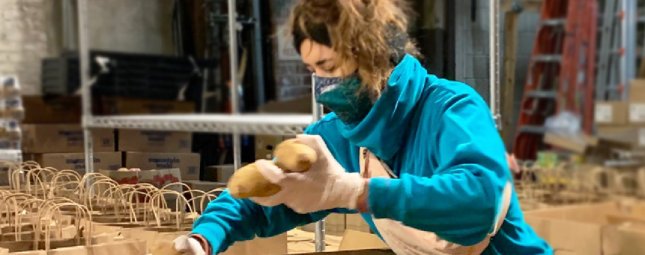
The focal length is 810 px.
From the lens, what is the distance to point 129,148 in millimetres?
1526

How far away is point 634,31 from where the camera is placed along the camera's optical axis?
3.88m

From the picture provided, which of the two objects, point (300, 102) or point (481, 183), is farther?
point (300, 102)

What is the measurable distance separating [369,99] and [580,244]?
1.30 metres

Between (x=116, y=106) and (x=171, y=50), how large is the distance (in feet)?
3.36

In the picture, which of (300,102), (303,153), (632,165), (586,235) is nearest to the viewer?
(303,153)

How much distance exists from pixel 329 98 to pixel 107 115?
2.97 feet

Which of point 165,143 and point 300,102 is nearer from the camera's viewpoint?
point 165,143

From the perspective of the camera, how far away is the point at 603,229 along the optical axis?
7.23 ft

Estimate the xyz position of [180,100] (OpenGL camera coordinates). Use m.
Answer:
(-0.53, 0.10, -3.00)

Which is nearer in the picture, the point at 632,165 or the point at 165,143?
the point at 165,143

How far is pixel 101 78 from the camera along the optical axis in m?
2.84

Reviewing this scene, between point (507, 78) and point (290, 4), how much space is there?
23.9 inches

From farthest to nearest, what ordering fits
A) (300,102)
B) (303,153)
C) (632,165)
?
(632,165) > (300,102) > (303,153)

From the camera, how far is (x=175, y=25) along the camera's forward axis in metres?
2.23

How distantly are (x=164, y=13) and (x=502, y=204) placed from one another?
4.26ft

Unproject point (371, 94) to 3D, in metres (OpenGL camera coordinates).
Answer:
(0.07, 0.05, -1.15)

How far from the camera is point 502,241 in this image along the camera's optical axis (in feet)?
4.11

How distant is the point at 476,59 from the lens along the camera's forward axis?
1454mm

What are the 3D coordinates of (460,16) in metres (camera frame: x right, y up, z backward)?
(0.26, 0.21, -1.51)

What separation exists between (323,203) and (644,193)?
261 centimetres

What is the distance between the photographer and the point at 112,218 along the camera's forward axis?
150cm

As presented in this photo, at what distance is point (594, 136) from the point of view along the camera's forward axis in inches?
146
